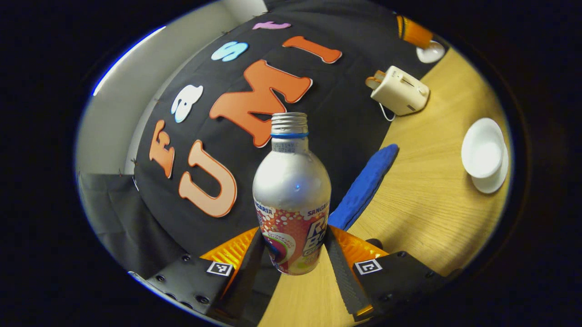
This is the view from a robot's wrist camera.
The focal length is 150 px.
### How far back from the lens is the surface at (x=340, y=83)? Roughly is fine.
Roughly 51 cm

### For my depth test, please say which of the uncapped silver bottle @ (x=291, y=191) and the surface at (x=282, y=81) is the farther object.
The surface at (x=282, y=81)

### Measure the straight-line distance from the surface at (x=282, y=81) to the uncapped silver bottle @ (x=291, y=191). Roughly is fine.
Roughly 61 cm

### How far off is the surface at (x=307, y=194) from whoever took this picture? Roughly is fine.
Roughly 9 cm

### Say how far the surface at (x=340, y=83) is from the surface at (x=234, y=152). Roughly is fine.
Roughly 56 cm

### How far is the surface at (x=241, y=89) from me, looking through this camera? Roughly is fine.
Roughly 55 cm

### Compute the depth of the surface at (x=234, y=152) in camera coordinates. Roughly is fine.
Roughly 55 cm

